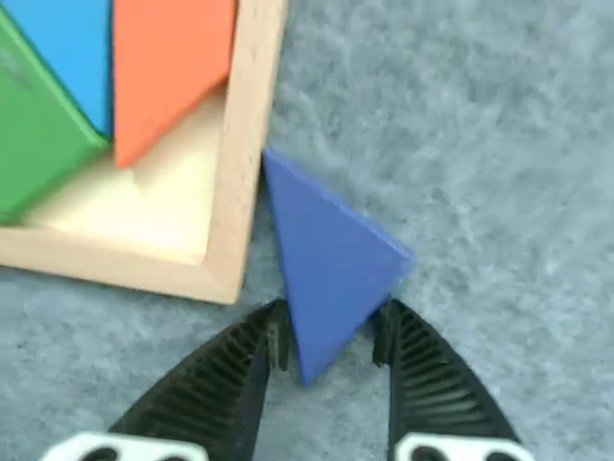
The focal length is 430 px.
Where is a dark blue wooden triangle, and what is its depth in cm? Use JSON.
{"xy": [331, 255], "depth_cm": 10.7}
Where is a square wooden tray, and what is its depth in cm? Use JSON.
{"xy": [246, 143], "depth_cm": 10.1}
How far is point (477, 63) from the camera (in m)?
0.104
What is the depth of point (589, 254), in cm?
11.6
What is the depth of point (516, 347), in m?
0.123
